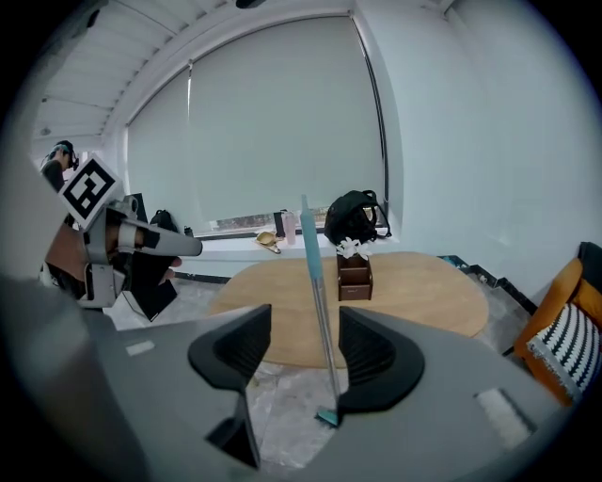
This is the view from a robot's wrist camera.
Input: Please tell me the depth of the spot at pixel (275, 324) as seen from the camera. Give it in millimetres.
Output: approx. 358 mm
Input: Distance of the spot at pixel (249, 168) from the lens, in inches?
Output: approx. 41.3 in
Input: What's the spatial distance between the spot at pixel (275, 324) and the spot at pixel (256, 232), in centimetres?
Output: approx. 107.0 cm
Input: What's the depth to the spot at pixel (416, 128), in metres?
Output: approx. 0.602 m
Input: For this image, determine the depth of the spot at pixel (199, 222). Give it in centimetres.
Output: approx. 132.2 cm
